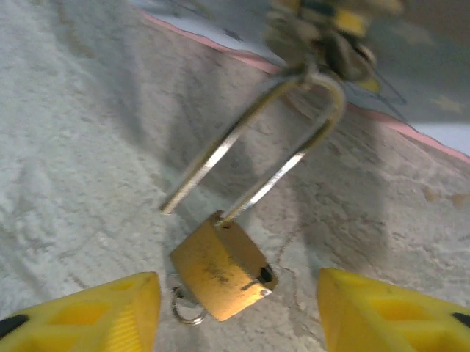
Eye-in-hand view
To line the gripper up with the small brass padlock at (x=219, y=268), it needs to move 6 mm left.
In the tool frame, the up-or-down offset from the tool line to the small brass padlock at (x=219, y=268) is 8 mm up.
